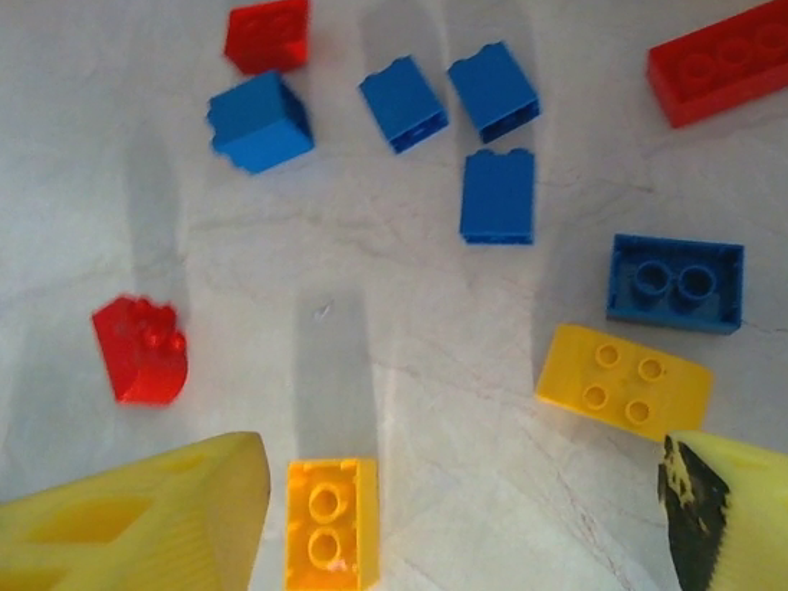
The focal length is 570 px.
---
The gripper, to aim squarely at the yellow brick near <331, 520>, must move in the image down.
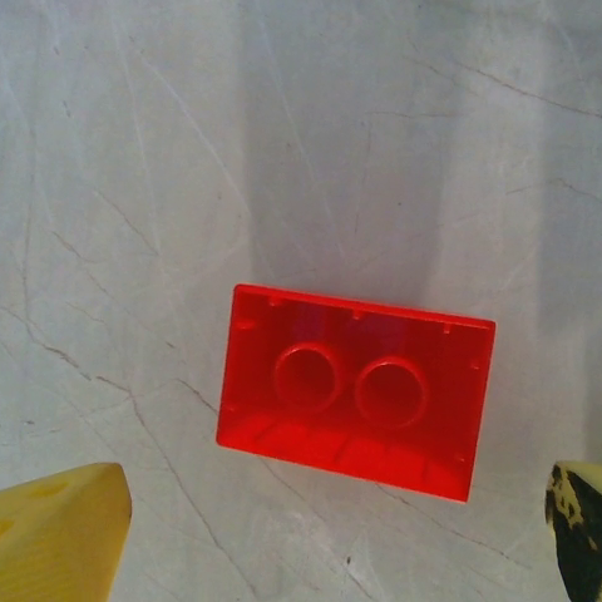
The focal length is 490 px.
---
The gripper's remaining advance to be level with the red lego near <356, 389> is 0.5cm.
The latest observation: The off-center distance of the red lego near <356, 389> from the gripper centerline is 0.3cm to the right.
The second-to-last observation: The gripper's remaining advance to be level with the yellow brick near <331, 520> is 8.2cm.
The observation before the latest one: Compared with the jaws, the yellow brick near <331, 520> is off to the left.
